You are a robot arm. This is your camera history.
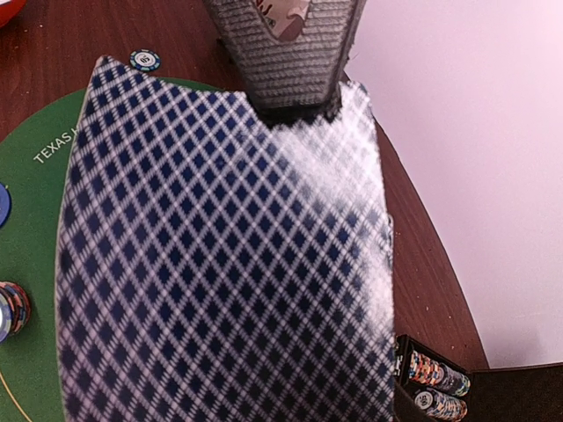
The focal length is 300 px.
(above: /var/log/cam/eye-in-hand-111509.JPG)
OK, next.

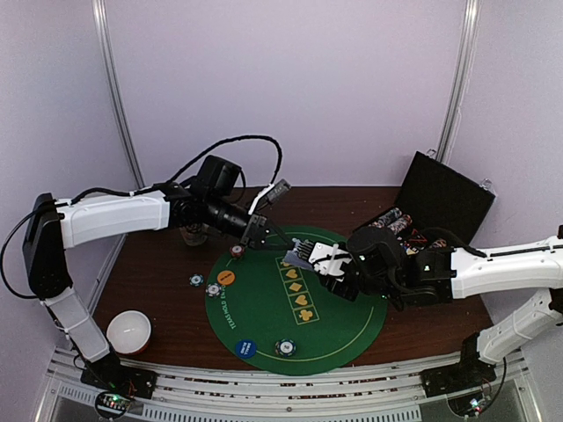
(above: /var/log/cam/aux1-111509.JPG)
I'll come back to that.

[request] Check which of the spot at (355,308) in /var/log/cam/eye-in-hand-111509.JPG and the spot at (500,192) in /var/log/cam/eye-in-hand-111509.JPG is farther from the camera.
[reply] the spot at (500,192) in /var/log/cam/eye-in-hand-111509.JPG
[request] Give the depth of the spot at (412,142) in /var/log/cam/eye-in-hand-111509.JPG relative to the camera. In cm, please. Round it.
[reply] 56 cm
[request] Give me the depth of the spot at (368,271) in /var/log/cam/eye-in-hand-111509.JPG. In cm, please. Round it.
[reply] 7 cm
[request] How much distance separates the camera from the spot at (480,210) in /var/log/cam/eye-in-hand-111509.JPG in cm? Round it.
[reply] 49 cm
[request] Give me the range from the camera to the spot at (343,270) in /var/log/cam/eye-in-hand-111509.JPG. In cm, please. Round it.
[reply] 7 cm
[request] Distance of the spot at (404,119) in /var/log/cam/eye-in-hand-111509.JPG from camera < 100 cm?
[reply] yes
